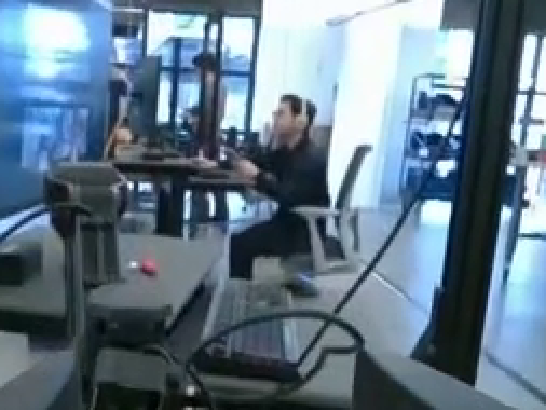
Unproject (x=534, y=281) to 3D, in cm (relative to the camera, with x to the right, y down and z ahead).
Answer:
(188.5, 57.9, 553.3)

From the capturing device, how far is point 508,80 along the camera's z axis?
66.6 centimetres

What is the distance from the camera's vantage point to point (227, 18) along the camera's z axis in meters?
5.50

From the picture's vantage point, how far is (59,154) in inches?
47.87

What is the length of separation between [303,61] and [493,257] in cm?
501.0

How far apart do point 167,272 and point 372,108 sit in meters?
4.55

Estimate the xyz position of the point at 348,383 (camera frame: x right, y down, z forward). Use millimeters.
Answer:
(105, 259, 1033)

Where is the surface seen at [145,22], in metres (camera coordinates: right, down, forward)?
(-0.960, -1.355, 5.213)

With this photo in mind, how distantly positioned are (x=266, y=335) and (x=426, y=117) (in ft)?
15.19

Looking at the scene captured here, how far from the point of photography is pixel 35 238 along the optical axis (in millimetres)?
1164

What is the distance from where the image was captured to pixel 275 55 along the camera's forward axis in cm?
553.0

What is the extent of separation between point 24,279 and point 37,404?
1074 millimetres

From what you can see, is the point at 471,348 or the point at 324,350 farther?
the point at 324,350

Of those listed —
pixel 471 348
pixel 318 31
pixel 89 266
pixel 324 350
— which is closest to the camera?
pixel 89 266

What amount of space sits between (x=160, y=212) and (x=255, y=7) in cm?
252.2

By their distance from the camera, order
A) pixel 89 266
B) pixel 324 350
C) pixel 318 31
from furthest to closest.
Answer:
pixel 318 31 > pixel 324 350 > pixel 89 266

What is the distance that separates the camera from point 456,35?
5.60m

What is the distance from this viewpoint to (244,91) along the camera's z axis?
547.9 centimetres

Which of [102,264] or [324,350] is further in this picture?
[324,350]

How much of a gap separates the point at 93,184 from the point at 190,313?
20.21 inches

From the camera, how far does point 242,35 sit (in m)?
5.51

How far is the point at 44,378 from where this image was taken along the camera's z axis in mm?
88

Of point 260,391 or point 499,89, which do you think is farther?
point 260,391
